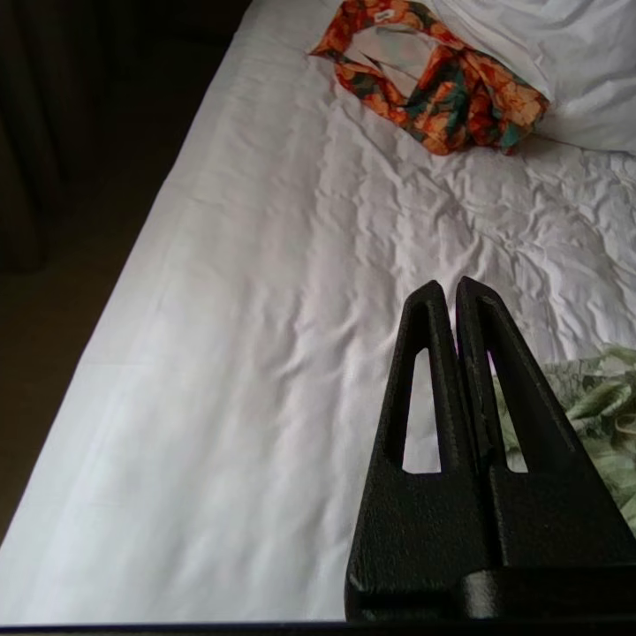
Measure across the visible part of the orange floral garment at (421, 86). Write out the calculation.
Physical size ≈ 19.5 cm
Edges: (395, 123), (458, 38)
Size in the image = √((458 − 395)² + (123 − 38)²) = 106 px
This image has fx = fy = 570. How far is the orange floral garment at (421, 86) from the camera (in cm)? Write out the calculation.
Distance from the camera = focal length × physical size ÷ size in the image = 570 × 19.5 ÷ 106 = 104.9 cm
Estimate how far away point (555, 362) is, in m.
0.802
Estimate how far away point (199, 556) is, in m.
0.551
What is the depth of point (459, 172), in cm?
102.6
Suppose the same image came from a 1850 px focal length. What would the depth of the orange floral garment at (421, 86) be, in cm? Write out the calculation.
Distance from the camera = focal length × physical size ÷ size in the image = 1850 × 19.5 ÷ 106 = 340.3 cm
